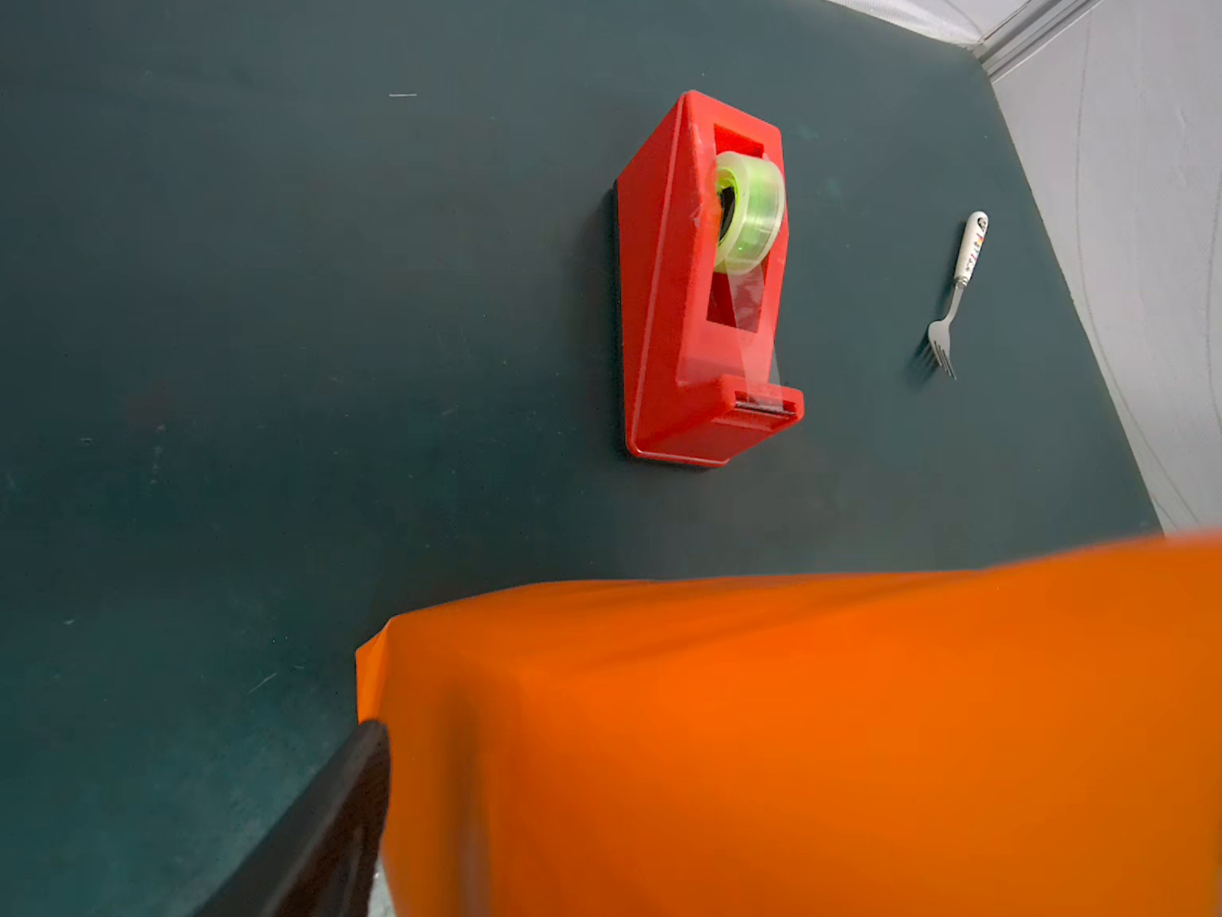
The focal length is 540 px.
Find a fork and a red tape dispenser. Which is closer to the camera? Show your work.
Fork: pixel (977, 218), depth ≈ 44.7 cm
Red tape dispenser: pixel (701, 184), depth ≈ 23.3 cm
Compare the depths: 23.3 < 44.7
Closer to the camera: red tape dispenser
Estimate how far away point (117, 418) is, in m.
0.186
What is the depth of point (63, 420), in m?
0.180
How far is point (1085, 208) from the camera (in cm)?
51.2
